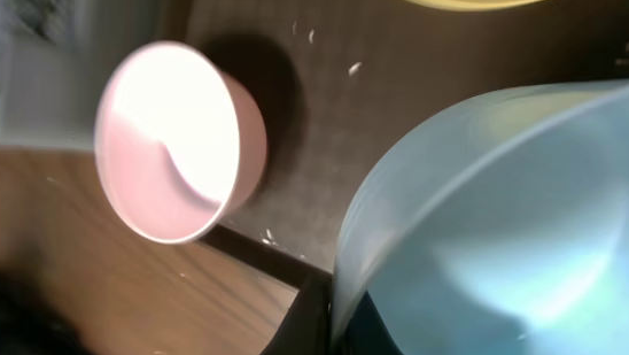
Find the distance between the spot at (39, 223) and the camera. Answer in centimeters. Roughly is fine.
38 cm
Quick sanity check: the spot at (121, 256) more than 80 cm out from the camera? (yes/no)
no
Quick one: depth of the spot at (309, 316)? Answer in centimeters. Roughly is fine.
7 cm
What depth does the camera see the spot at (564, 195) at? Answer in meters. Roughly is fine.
0.11 m
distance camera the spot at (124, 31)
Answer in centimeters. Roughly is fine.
27 cm
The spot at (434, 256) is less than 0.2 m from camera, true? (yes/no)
yes
